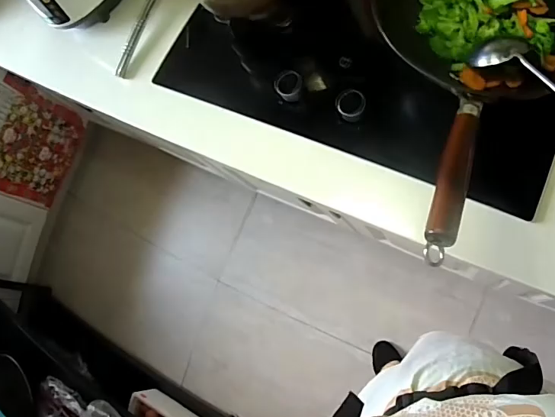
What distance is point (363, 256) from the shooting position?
133.0 cm

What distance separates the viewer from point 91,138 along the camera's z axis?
1787mm

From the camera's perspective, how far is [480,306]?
1.221 metres

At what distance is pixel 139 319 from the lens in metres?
1.622

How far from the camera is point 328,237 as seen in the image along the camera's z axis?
1.387 metres

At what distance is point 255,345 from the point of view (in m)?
1.430

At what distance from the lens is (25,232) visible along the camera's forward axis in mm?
1685

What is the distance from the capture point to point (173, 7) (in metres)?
0.883

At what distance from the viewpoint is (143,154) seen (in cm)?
169.2
